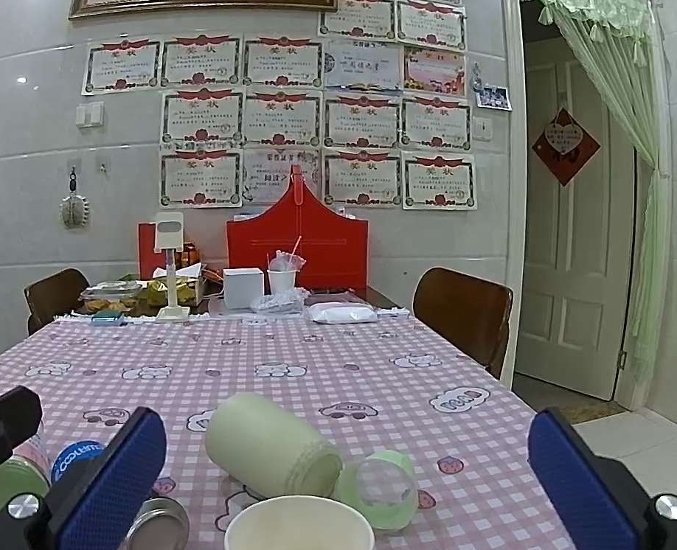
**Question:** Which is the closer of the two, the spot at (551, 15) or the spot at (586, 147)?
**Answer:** spot at (551, 15)

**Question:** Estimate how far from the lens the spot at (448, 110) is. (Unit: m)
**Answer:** 1.53

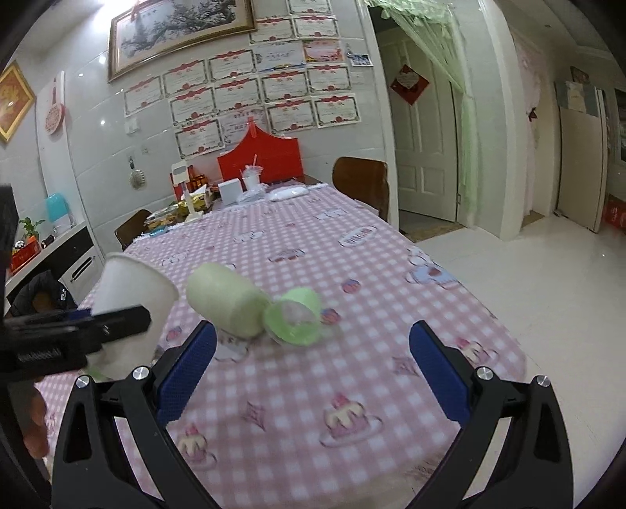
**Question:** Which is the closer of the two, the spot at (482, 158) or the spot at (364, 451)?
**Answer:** spot at (364, 451)

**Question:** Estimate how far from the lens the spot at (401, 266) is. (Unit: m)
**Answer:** 0.37

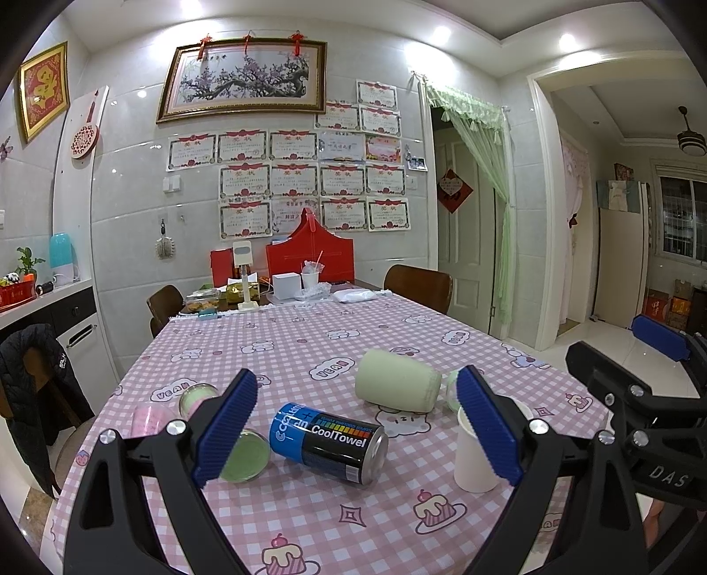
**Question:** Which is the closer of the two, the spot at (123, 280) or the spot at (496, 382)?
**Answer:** spot at (496, 382)

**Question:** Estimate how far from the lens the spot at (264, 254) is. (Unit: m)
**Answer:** 1.36

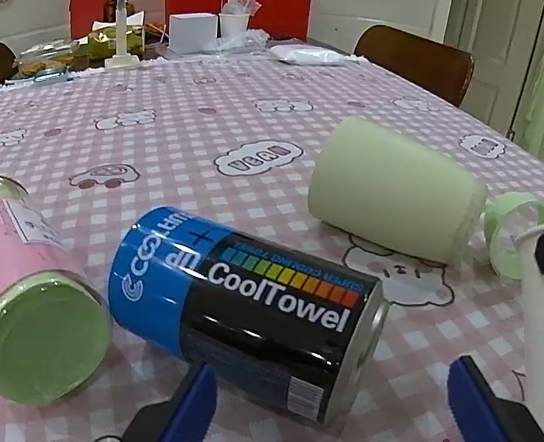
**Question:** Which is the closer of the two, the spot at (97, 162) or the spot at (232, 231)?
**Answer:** spot at (232, 231)

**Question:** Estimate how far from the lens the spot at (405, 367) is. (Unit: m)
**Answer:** 0.19

